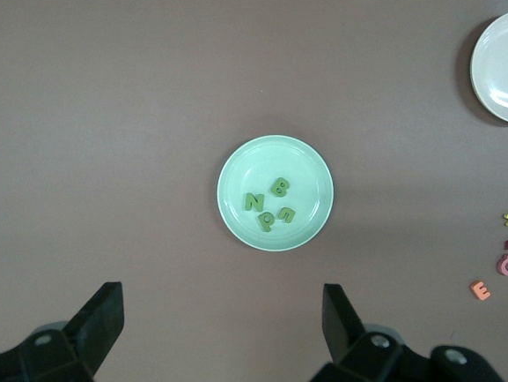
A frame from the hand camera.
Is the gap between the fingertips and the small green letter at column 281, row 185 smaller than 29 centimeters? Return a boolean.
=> False
